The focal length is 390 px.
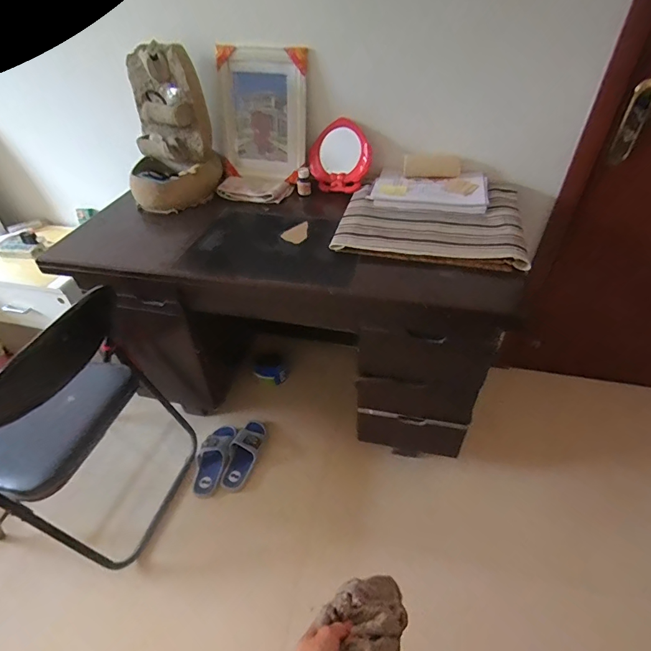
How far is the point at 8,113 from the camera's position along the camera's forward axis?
51.84 inches

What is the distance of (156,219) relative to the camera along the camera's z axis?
112.9cm

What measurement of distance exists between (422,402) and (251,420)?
692 mm

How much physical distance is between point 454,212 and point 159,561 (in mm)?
1286

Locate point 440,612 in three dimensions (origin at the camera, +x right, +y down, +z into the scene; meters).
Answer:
(0.341, 0.847, 1.165)

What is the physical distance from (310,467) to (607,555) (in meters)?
0.928

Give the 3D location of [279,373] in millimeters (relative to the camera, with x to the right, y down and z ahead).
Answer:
(-184, 191, 1586)

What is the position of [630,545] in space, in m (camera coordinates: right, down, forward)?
(0.918, 0.661, 1.186)

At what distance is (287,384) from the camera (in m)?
1.599

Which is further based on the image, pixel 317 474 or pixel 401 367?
pixel 317 474

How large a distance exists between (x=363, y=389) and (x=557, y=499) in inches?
29.74

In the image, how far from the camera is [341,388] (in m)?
1.596

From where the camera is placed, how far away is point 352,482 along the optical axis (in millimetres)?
1344

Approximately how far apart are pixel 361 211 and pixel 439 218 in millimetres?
202

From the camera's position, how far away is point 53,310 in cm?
141.7

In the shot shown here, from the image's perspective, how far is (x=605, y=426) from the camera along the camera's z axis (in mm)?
1429

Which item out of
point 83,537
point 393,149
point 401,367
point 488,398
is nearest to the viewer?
point 401,367

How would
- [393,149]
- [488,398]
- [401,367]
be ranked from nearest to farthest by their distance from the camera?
[401,367] < [393,149] < [488,398]

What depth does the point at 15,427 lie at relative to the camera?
1.026 metres

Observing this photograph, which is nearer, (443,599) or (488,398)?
(443,599)

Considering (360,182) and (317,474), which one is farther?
(317,474)

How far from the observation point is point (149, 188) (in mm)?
1101

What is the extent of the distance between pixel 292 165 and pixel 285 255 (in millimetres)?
345
